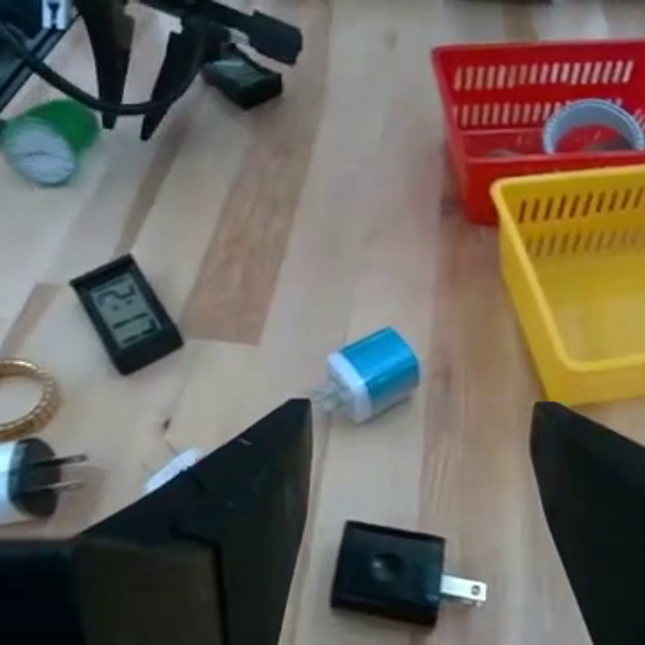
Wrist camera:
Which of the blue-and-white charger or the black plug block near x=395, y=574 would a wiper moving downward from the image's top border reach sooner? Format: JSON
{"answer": "the blue-and-white charger"}

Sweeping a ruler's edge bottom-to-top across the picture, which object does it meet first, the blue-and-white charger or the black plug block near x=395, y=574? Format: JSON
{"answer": "the black plug block"}

